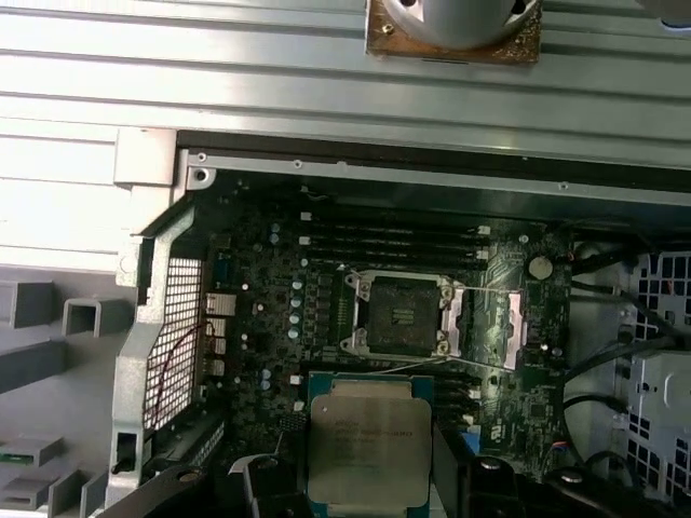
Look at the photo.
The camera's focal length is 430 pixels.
closer to viewer the spot at x=396, y=16 vs the spot at x=416, y=430: the spot at x=416, y=430
camera proximity the spot at x=459, y=242 vs the spot at x=164, y=192: the spot at x=164, y=192
depth at the spot at x=301, y=58: 39.6 centimetres
depth of the spot at x=346, y=207: 36.7 centimetres
depth of the spot at x=566, y=350: 36.4 centimetres
direct distance the spot at x=566, y=350–the spot at x=164, y=192: 33.6 centimetres
the spot at x=301, y=58 → the spot at x=416, y=430 length: 35.6 centimetres
the spot at x=459, y=242–the spot at x=396, y=16 distance: 20.7 centimetres
